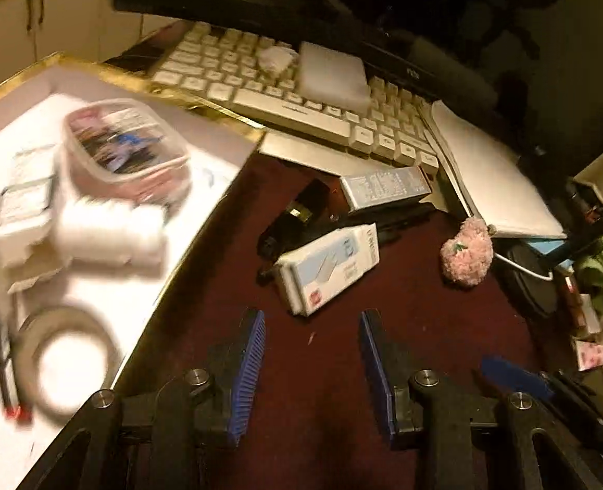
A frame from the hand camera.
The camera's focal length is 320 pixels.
Input: What's the depth to the fluffy pink ball? A rough figure will do. Spell it out.
Output: twenty-three centimetres
Input: farther from camera: the gold-rimmed tray at 206,220 or pixel 421,336?
Output: pixel 421,336
Input: Q: distance between pixel 121,247 and pixel 435,164? A rough figure will do. Spell it out.
Output: twenty-eight centimetres
